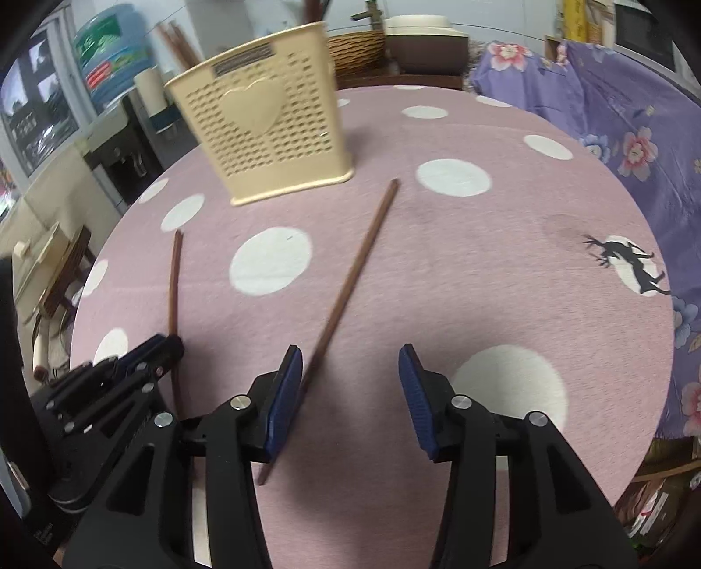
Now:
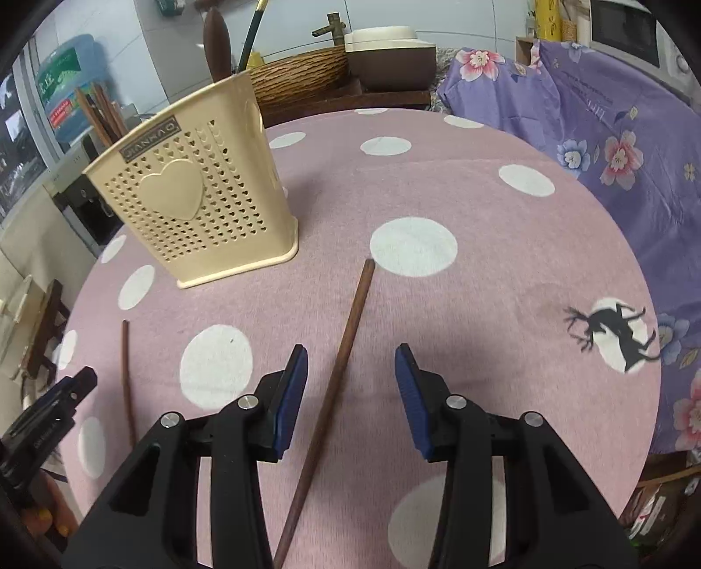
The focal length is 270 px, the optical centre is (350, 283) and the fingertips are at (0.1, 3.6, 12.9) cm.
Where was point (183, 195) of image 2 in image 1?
[262, 110]
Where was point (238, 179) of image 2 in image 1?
[316, 100]
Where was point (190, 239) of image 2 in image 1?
[258, 153]
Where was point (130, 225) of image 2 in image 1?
[202, 137]
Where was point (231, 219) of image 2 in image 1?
[301, 137]
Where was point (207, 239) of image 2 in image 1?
[275, 154]
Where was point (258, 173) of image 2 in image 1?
[332, 100]
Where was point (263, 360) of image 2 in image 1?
[322, 250]
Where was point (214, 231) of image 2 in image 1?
[283, 147]
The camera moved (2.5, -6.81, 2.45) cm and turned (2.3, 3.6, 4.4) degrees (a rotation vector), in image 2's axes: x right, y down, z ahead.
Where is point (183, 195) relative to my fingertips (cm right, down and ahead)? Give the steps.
In image 1: (262, 110)
Lens distortion: too large to triangulate
Depth by eye ≈ 16.0 cm
Right of the camera ≈ -12.1 cm
Down from the camera ≈ -6.3 cm
From the fingertips = (right, down, depth) - fingertips = (-12.1, -6.3, 16.0) - (0.1, 3.6, 12.9) = (-12.2, -9.9, 3.1) cm
If I closed now, would that point be between the fingertips? no
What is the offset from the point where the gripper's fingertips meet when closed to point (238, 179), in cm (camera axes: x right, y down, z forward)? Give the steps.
In image 1: (316, 100)
Lens distortion: too large to triangulate
Depth by eye ≈ 16.3 cm
Right of the camera ≈ -7.6 cm
Down from the camera ≈ -7.1 cm
From the fingertips = (right, down, depth) - fingertips = (-7.6, -7.1, 16.3) - (0.1, 3.6, 12.9) = (-7.7, -10.7, 3.4) cm
If I closed now, would that point be between the fingertips? no
